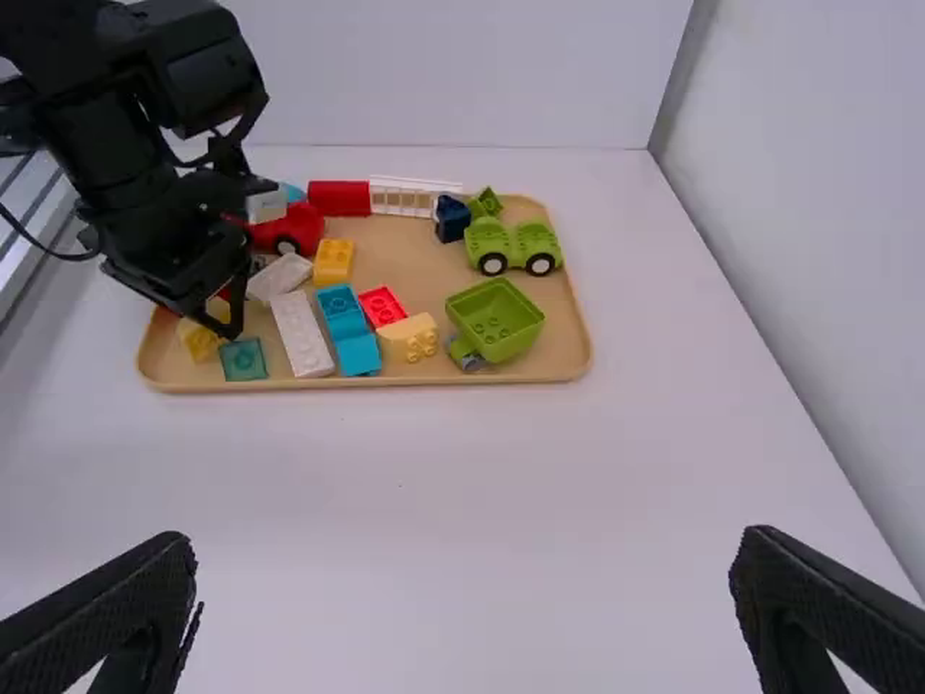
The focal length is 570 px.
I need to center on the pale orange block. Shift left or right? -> left
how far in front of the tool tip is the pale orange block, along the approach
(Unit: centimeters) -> 34.8 cm
